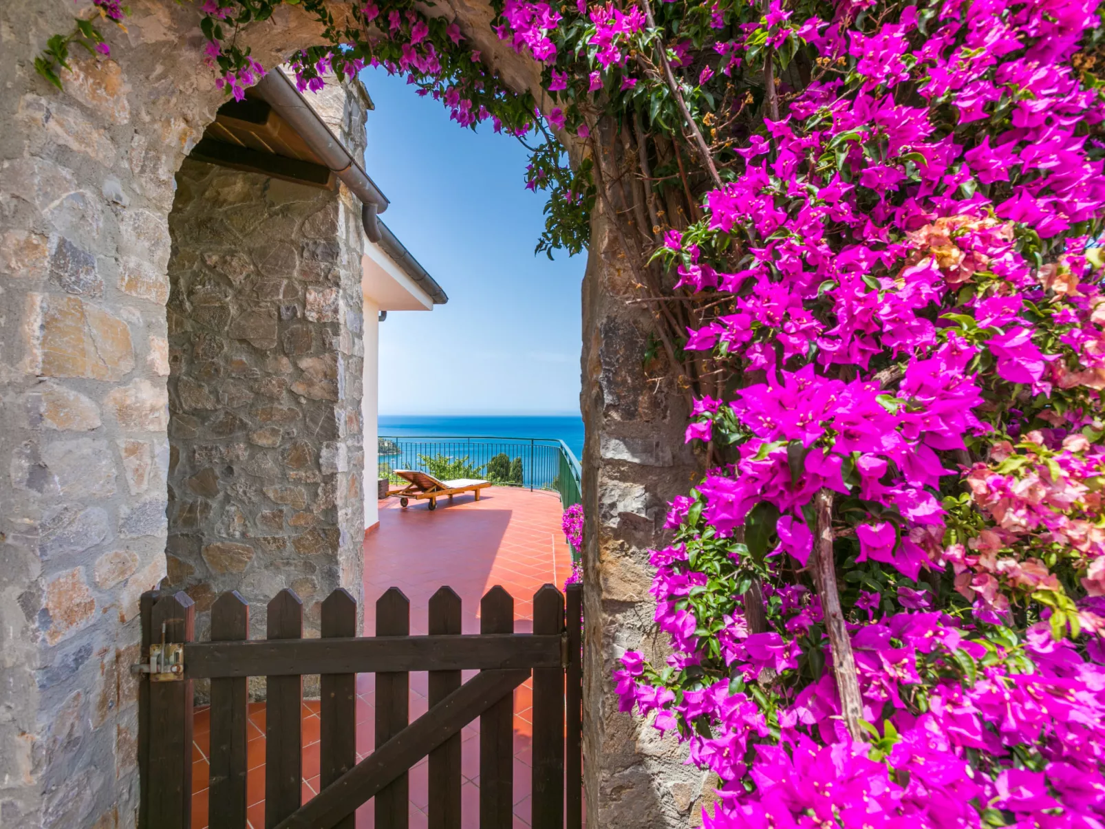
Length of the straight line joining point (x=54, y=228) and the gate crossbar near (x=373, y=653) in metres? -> about 1.15 m
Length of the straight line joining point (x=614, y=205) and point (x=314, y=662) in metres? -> about 1.23 m
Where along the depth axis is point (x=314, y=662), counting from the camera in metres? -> about 1.35 m
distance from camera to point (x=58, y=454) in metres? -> about 1.21 m
